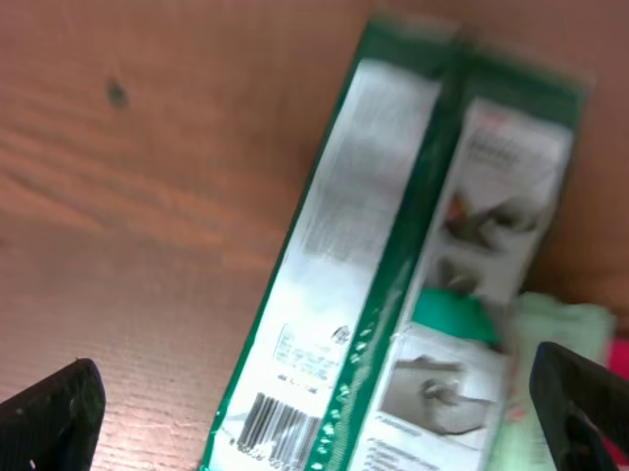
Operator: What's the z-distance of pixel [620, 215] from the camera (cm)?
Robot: 27.2 cm.
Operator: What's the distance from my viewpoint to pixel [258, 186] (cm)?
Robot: 24.7 cm.
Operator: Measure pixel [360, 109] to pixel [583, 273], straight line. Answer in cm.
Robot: 17.0 cm.
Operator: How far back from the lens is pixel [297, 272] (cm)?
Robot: 23.1 cm.
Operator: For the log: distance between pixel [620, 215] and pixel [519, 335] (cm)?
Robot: 11.9 cm.
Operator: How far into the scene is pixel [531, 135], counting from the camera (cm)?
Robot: 24.4 cm.
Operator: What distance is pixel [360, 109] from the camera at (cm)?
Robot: 24.7 cm.
